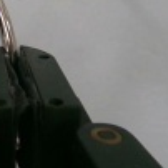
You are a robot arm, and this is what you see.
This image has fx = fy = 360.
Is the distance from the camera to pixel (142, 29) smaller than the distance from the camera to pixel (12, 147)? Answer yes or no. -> no
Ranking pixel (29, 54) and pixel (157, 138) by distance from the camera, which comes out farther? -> pixel (157, 138)
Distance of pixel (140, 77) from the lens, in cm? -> 17cm
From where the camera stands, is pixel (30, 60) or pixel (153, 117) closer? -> pixel (30, 60)
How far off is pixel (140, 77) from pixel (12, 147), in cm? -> 10cm
